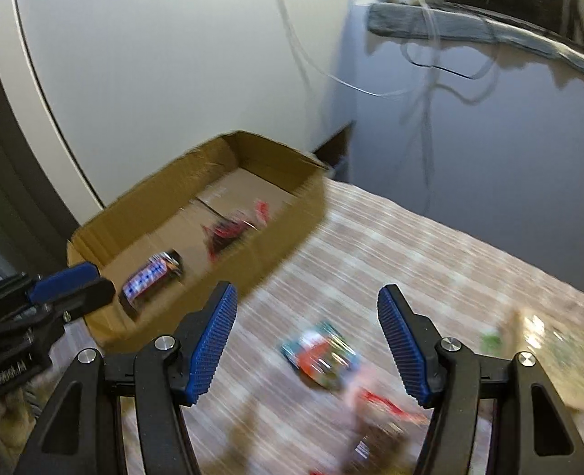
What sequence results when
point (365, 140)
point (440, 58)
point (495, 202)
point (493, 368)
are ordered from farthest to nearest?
1. point (365, 140)
2. point (495, 202)
3. point (440, 58)
4. point (493, 368)

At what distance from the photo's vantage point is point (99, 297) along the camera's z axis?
13.9 centimetres

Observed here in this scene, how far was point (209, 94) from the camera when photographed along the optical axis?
0.358 meters

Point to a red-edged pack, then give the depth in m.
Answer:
[376, 435], 0.157 m

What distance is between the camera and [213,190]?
0.352m

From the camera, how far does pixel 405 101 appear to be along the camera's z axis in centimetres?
56.7

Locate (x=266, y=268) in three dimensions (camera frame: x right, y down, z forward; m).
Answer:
(-0.023, 0.029, 0.261)

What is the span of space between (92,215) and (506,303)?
0.471 m

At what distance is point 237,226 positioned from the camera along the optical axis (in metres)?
0.260

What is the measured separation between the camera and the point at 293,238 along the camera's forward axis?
0.878ft

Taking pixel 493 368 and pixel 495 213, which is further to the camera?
pixel 495 213

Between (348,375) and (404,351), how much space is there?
13.1 centimetres

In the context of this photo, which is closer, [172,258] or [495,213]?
[172,258]

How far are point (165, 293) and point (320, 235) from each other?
170 mm

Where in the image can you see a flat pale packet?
(563, 361)

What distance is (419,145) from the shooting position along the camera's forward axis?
2.036ft

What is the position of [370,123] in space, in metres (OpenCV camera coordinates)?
(0.208, -0.302, 0.684)

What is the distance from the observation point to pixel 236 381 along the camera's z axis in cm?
19.9

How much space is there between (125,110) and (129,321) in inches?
9.60

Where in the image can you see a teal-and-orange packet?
(321, 357)
